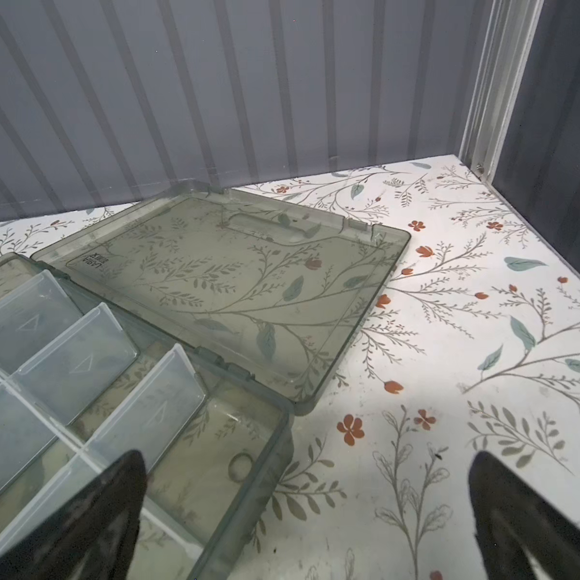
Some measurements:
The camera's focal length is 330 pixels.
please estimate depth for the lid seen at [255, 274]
12.2in.
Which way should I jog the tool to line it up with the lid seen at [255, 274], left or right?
Left.
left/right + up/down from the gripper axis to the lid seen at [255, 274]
1.9in left / 1.8in down.
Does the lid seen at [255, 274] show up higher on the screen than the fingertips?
Yes.
